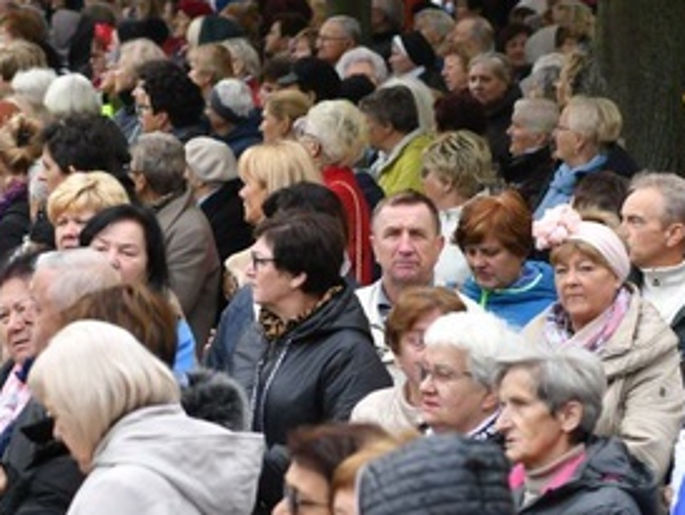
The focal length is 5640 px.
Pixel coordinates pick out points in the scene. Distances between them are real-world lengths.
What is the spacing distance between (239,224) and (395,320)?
23.3 feet

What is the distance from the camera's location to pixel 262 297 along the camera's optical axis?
15713 mm

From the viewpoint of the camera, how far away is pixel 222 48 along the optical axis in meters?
29.8

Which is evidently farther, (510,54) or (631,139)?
(510,54)

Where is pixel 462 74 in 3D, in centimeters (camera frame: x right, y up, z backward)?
(67, 102, -3138)

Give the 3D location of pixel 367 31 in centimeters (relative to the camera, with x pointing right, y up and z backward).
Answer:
(17, 156, -3900)

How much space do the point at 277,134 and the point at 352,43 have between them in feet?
28.4

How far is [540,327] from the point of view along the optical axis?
15.8 meters

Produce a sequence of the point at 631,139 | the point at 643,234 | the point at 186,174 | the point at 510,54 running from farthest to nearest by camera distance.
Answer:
the point at 510,54
the point at 631,139
the point at 186,174
the point at 643,234

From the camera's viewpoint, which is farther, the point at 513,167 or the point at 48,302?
the point at 513,167

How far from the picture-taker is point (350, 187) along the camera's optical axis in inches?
889

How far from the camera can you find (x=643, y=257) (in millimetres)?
17254

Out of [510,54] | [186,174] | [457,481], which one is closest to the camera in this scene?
[457,481]

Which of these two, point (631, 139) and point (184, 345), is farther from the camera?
point (631, 139)

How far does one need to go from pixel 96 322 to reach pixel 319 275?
3.23 meters

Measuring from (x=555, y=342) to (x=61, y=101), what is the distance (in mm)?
10318

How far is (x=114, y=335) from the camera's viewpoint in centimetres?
1226

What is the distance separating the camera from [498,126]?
95.4 feet

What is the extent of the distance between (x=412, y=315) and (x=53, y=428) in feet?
6.80

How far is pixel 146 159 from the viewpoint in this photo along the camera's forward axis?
802 inches

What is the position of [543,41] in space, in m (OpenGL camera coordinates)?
(1.26, 1.35, -35.39)

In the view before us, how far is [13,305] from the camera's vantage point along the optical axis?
51.5 ft

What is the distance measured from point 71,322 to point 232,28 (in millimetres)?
22269
